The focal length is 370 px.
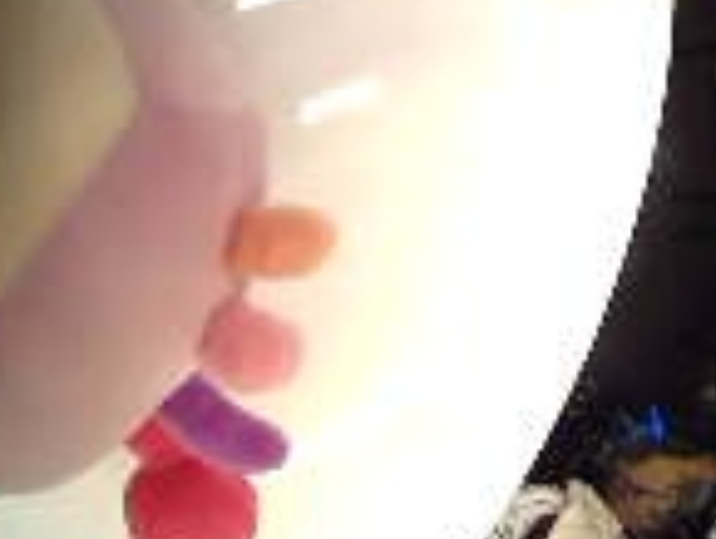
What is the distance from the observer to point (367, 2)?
10.0 cm

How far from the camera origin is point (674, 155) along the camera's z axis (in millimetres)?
950

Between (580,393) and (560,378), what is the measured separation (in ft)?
3.738

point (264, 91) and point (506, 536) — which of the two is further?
point (506, 536)

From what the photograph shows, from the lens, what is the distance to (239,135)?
87 mm

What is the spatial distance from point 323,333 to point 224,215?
4.6cm

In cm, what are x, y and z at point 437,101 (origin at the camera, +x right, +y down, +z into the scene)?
(2.1, -5.1, 10.7)

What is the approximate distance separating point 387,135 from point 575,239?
0.257ft

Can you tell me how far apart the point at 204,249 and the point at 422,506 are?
0.393 feet

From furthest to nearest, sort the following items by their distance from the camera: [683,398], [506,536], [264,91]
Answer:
1. [683,398]
2. [506,536]
3. [264,91]

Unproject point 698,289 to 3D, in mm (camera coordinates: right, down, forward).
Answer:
(1341, 77, 1047)

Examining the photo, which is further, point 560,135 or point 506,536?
point 506,536

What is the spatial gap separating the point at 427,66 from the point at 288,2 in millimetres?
46

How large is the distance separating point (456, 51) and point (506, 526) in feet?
3.457

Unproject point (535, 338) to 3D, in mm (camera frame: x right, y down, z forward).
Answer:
(65, 27, 126)

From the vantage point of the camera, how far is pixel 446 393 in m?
0.124

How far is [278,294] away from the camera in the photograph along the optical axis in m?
0.112

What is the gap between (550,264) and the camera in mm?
121

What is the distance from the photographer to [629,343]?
1022 mm

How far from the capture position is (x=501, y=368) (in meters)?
0.126

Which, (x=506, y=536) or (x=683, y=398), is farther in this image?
(x=683, y=398)

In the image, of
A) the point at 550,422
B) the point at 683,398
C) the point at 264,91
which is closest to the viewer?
the point at 264,91

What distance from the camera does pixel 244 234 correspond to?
0.237ft
